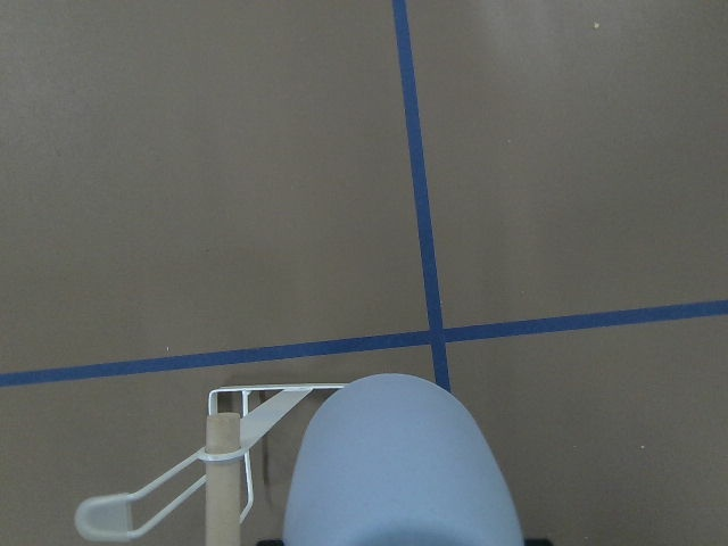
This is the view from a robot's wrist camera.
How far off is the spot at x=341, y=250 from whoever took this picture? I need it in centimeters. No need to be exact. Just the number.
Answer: 39
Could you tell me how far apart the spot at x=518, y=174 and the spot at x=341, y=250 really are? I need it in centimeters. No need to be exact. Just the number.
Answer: 14
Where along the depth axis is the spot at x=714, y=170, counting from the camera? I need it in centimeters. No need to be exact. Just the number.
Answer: 37
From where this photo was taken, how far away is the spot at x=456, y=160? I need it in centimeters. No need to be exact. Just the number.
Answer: 38
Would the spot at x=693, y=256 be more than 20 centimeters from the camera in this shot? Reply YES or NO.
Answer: YES
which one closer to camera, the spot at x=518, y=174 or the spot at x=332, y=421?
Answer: spot at x=332, y=421
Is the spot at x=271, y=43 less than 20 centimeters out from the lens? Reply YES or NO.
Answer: NO
